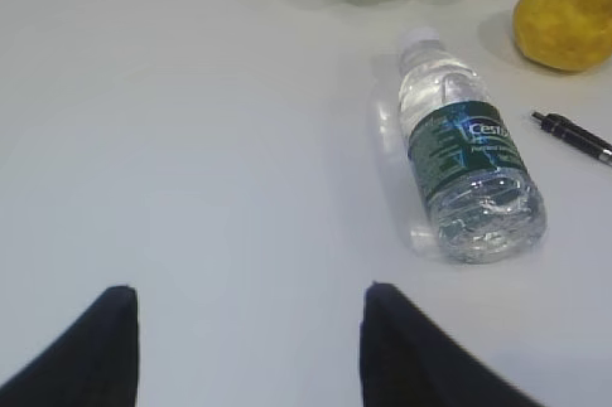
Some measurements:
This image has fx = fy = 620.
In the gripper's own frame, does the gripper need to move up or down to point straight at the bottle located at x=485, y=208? down
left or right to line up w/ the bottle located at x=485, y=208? right
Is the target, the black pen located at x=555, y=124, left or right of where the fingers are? right
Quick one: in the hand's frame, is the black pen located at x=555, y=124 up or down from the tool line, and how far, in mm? down 56
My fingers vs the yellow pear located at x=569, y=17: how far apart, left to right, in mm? right 227
